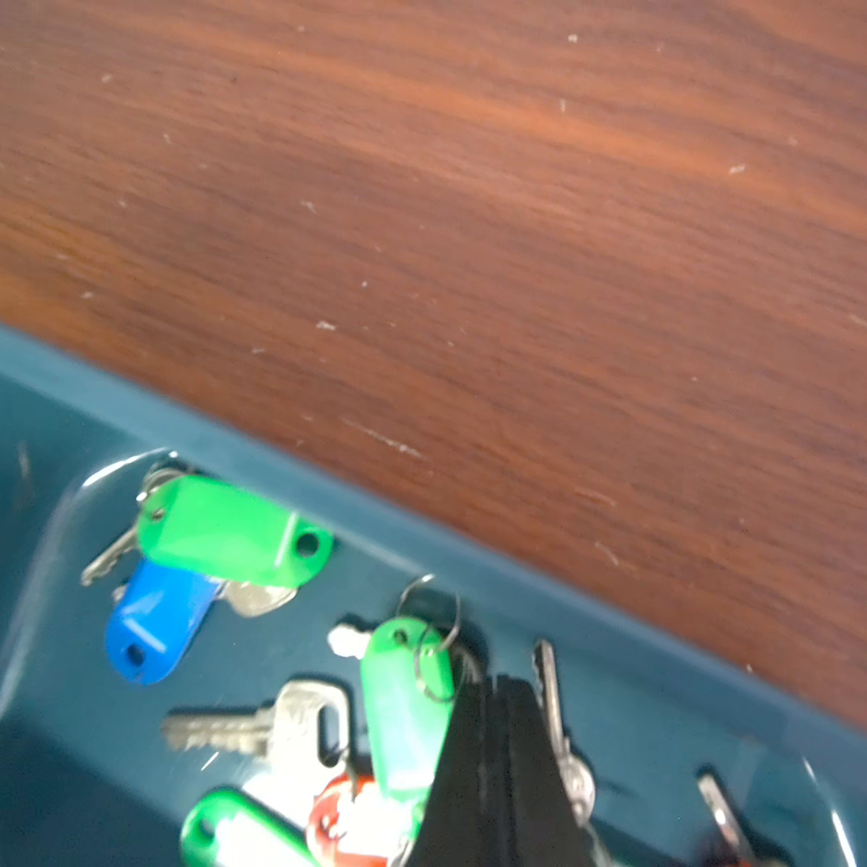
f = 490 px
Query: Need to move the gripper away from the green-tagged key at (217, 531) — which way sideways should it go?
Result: right
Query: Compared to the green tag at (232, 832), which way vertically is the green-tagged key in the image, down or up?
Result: up
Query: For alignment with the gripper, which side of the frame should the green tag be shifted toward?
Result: right
